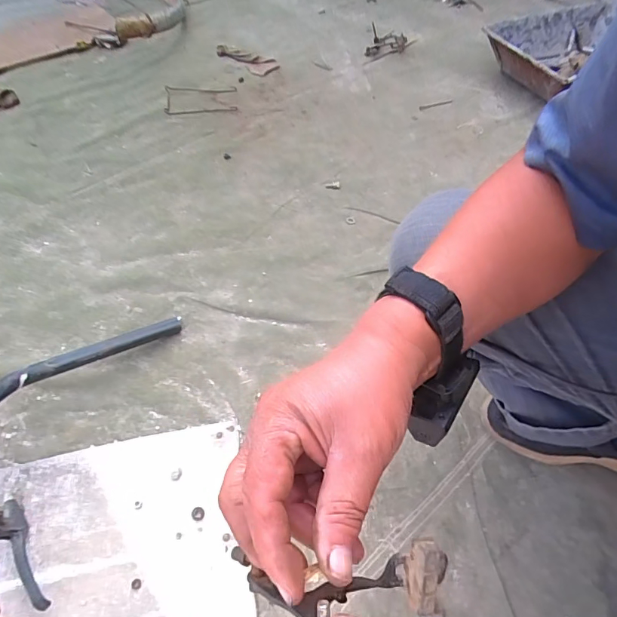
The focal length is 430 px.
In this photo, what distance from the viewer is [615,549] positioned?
535 millimetres

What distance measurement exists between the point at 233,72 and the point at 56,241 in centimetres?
65.7

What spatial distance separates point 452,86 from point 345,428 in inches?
45.77

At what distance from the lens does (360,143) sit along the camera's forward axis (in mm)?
967

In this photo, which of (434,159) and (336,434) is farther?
(434,159)

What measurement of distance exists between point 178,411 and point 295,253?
0.358m

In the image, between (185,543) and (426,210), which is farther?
(185,543)

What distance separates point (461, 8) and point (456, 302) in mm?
1392

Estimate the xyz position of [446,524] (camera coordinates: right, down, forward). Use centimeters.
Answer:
(17.9, 28.0, 55.5)

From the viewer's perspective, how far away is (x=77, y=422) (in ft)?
2.017

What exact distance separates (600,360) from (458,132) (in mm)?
818

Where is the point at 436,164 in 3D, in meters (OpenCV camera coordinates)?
(0.281, -0.316, 0.942)

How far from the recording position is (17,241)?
0.811 m

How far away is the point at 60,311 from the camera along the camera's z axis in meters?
0.726

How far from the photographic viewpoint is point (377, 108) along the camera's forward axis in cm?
107.6

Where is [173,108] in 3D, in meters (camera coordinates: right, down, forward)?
(-0.332, -0.492, 1.056)

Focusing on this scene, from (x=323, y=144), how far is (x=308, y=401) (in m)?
0.871

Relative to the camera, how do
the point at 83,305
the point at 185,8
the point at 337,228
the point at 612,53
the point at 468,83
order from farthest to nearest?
1. the point at 185,8
2. the point at 468,83
3. the point at 337,228
4. the point at 83,305
5. the point at 612,53

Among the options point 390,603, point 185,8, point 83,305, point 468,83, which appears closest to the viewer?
point 390,603

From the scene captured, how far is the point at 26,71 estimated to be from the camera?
3.597 ft

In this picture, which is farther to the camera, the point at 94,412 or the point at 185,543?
the point at 94,412

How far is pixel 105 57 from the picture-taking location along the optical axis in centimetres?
116.7

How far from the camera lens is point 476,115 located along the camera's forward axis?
104.6 cm
